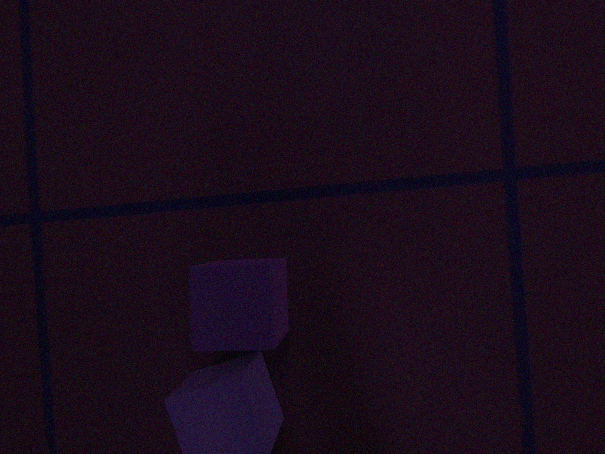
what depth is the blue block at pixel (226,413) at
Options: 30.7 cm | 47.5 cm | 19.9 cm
30.7 cm
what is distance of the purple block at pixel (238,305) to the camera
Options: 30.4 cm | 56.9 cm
30.4 cm
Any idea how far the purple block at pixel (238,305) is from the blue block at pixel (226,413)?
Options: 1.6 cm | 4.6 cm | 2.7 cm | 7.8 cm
7.8 cm
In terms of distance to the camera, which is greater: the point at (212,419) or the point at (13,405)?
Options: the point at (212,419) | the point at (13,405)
the point at (13,405)
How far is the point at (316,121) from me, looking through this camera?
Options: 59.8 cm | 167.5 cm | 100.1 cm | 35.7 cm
35.7 cm
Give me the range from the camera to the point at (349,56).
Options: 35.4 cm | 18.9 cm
35.4 cm
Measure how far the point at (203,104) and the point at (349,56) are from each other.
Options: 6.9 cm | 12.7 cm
12.7 cm
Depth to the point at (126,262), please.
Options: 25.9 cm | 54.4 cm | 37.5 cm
37.5 cm
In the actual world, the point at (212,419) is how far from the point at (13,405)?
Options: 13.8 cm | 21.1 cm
21.1 cm
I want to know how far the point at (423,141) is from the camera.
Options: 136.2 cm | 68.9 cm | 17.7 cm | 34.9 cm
34.9 cm
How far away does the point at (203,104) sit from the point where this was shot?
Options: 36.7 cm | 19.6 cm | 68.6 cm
36.7 cm
